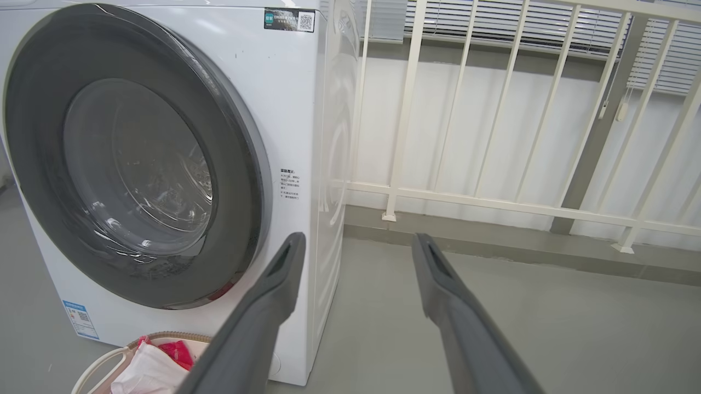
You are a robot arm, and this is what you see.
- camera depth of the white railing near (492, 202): 131 cm.
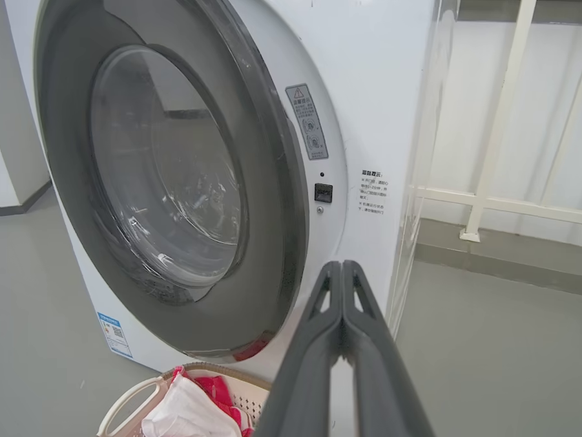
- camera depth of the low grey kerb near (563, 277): 96 cm.
